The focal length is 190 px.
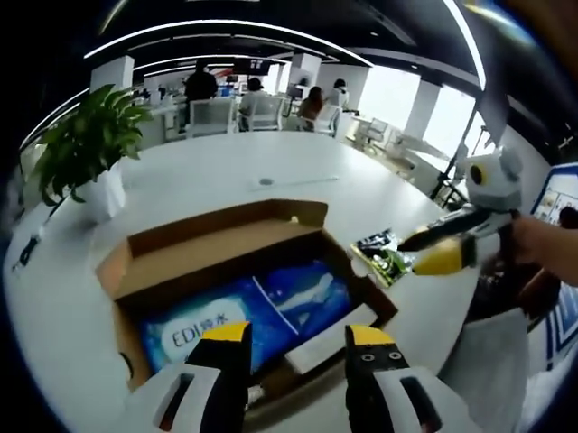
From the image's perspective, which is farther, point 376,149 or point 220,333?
point 376,149

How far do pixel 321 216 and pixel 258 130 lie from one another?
255.9cm

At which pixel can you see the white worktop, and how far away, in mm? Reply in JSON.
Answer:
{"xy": [208, 176], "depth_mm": 501}

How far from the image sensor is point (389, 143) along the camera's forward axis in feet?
12.648

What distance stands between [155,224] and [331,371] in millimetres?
428

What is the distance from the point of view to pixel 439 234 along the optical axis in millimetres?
183

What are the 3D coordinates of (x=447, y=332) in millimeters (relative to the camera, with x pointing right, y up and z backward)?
(299, -196, -254)

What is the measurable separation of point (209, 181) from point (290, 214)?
294 millimetres

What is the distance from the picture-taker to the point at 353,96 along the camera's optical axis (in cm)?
419.6

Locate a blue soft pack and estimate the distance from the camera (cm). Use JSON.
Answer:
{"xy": [248, 311], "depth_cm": 20.2}

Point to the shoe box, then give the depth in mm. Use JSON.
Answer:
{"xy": [226, 262], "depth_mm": 203}

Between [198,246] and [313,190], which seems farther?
[313,190]

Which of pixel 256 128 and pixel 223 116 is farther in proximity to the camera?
pixel 256 128

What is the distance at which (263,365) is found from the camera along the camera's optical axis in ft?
0.551

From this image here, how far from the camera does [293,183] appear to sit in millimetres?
541

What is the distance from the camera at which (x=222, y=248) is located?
23.9 cm

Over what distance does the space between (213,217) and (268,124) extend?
2.527 m

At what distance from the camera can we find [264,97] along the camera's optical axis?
2004 millimetres

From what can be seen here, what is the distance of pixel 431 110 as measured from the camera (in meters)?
2.920

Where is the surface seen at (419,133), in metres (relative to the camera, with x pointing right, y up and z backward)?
(2.898, 2.409, -3.391)
